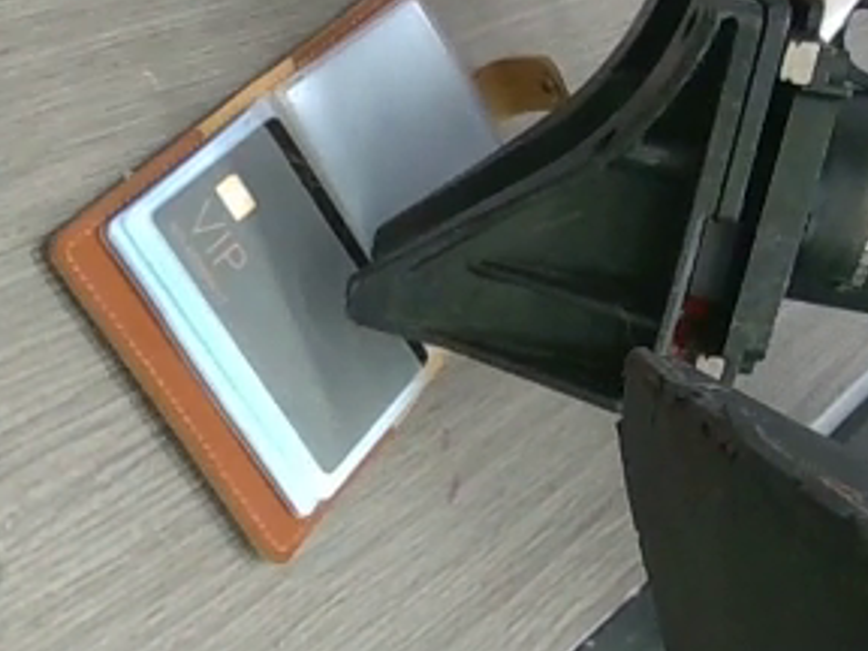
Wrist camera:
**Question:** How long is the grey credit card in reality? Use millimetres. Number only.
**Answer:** 83

